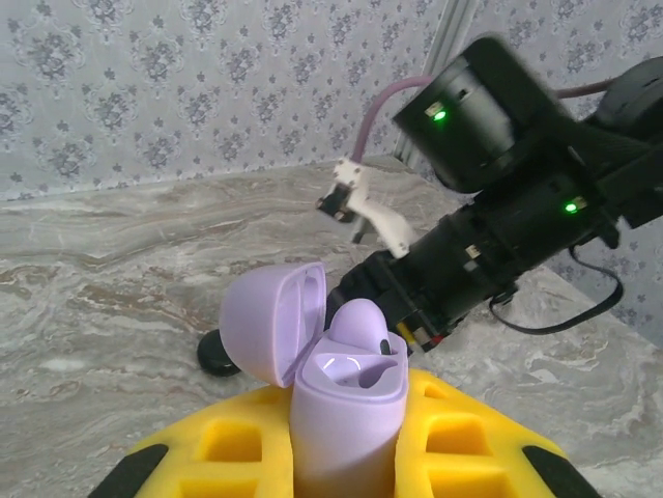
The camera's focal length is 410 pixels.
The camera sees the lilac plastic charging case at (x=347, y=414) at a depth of 6.3 centimetres.
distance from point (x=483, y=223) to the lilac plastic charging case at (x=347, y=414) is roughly 19.7 centimetres
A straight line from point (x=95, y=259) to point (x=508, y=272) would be 42.6 centimetres long.
